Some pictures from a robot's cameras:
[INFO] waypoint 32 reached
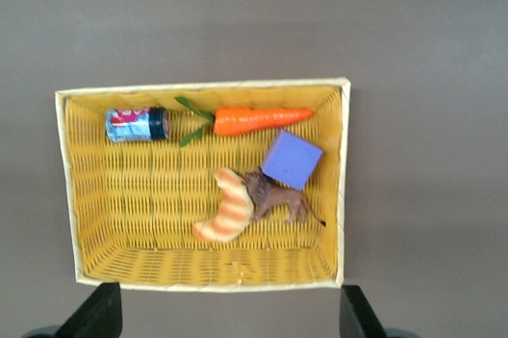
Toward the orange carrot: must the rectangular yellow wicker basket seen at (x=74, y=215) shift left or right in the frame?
right
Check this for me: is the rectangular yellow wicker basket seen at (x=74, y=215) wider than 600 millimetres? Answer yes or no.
No.
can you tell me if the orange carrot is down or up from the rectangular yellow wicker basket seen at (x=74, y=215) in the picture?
up
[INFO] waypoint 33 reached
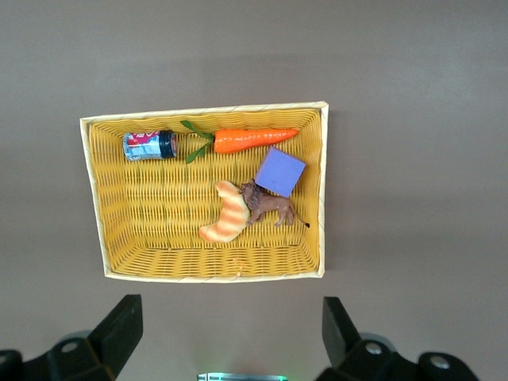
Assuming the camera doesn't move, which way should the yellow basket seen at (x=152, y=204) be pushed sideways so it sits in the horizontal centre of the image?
right
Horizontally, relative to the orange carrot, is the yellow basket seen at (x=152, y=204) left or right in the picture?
left
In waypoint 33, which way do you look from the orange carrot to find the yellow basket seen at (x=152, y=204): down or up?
down
